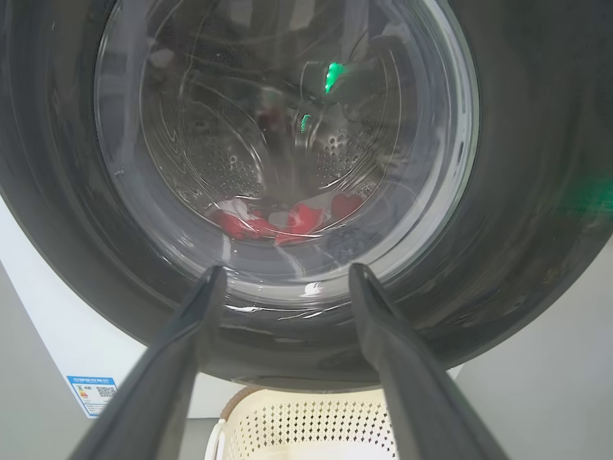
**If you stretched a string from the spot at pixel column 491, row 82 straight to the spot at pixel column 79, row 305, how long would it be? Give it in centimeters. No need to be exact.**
46cm or so.

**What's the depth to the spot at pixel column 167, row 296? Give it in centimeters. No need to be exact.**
Its depth is about 31cm.

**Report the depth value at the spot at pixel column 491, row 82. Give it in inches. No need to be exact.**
It's about 9in away.

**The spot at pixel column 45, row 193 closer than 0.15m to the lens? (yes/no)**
no

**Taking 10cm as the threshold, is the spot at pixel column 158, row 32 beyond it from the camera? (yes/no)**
yes

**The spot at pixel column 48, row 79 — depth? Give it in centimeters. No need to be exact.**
It's roughly 21cm from the lens.

